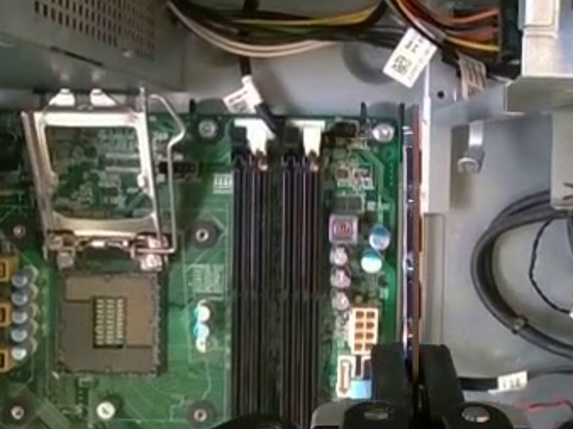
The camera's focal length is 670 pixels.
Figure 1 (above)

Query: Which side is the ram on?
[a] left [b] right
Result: b
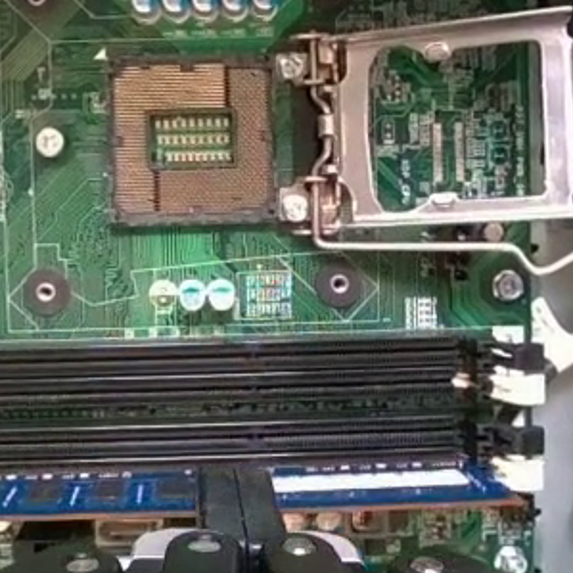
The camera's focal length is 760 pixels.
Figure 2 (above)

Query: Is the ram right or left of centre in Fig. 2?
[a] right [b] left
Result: b
